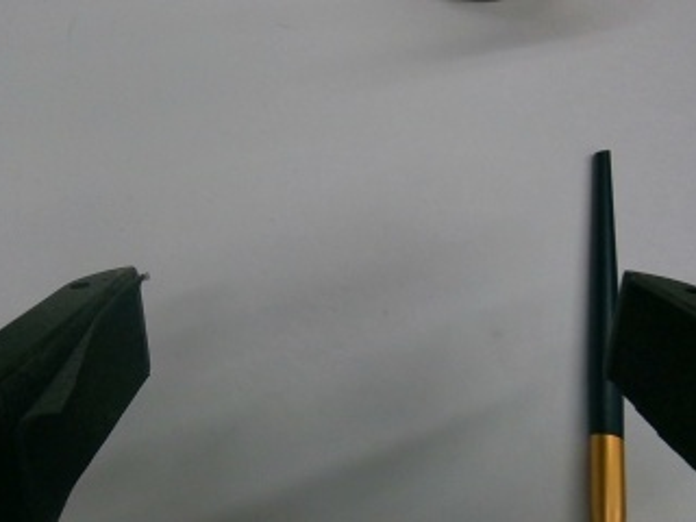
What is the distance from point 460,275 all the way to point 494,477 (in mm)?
56

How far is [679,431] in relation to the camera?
7.9 cm

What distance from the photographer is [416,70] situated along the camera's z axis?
0.630 feet

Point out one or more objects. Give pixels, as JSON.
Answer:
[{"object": "gold band", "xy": [607, 479]}]

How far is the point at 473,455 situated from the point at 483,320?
38mm

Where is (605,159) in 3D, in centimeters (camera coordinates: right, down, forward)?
(9.5, -3.7, 17.7)

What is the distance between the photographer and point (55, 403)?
6.1 cm

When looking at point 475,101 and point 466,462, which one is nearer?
point 466,462

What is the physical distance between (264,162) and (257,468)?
0.10 m

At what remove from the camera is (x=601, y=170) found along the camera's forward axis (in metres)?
0.17

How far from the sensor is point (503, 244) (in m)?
0.15

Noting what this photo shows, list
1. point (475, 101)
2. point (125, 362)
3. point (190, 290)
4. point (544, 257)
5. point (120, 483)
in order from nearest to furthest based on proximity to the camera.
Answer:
1. point (125, 362)
2. point (120, 483)
3. point (190, 290)
4. point (544, 257)
5. point (475, 101)

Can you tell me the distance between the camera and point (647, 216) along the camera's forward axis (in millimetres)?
167

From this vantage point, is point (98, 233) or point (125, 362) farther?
point (98, 233)

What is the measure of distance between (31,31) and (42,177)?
0.245 feet

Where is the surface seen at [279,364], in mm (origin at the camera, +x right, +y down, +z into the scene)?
(-18, 27, 122)

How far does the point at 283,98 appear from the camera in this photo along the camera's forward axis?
17.4 cm

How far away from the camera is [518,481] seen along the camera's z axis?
116mm
